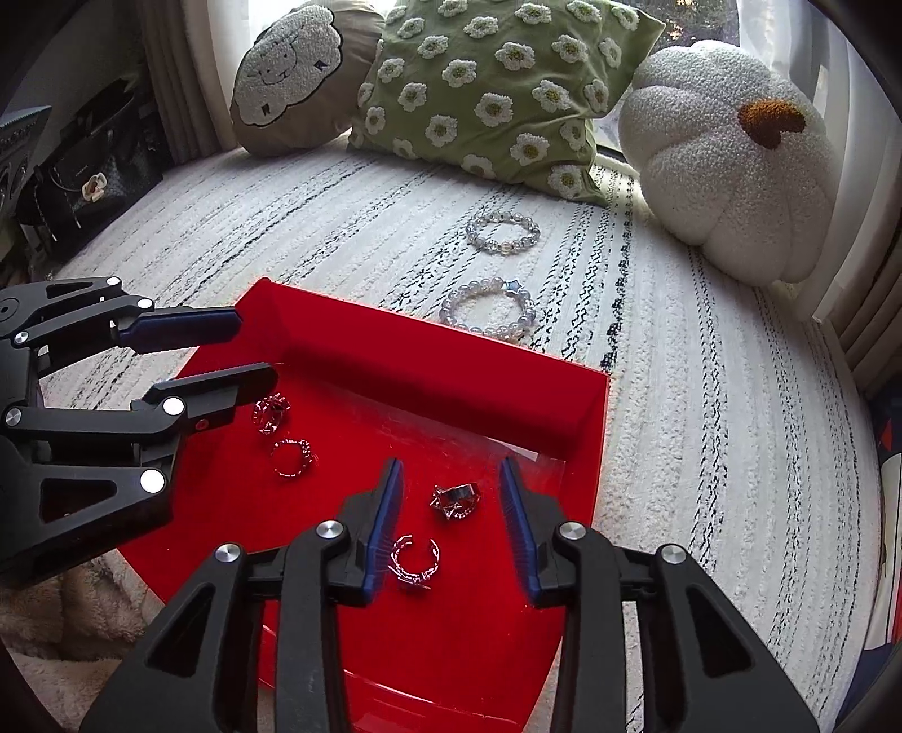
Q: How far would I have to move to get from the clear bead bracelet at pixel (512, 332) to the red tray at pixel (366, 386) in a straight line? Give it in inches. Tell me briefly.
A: Close to 4.1in.
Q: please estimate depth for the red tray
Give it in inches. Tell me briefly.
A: Maybe 8.2in.
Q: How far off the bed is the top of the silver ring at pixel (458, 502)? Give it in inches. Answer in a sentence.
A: Its top is 0.7in up.
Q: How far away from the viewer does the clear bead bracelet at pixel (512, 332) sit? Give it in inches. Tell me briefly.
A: About 9.2in.
